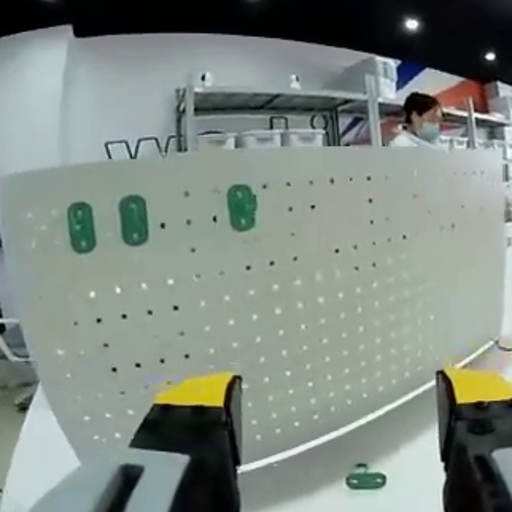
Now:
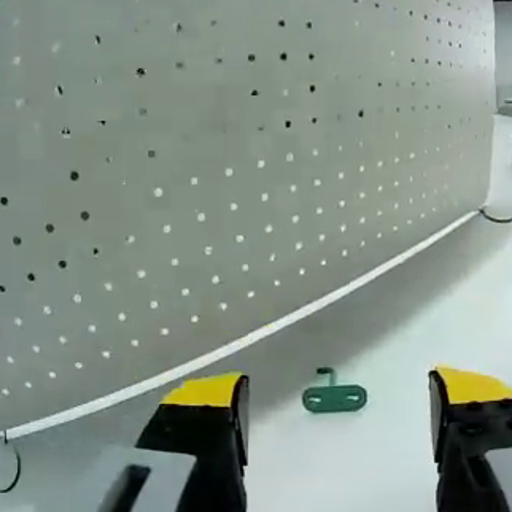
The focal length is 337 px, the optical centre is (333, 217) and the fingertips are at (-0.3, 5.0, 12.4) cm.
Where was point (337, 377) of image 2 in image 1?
[369, 469]
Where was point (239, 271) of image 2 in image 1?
[288, 394]
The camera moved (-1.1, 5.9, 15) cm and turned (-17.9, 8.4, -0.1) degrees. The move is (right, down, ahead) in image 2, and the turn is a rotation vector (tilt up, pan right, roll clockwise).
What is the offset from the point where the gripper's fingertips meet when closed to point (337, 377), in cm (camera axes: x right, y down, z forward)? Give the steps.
In image 1: (369, 469)
Lens distortion: too large to triangulate
Estimated depth ≈ 24.0 cm
Right of the camera ≈ 0.3 cm
Down from the camera ≈ 12.4 cm
Offset = (right, down, depth) - fingertips = (0.3, 12.4, 24.0) - (-0.3, 5.0, 12.4) = (0.6, 7.4, 11.6) cm
Between the fingers? no
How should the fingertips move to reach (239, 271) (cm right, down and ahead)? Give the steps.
In image 1: (288, 394)
Lens distortion: too large to triangulate
Estimated depth ≈ 25.2 cm
Right of the camera ≈ -7.3 cm
Down from the camera ≈ 4.2 cm
Offset = (right, down, depth) - fingertips = (-7.3, 4.2, 25.2) - (-0.3, 5.0, 12.4) = (-7.0, -0.8, 12.8) cm
Between the fingers? no
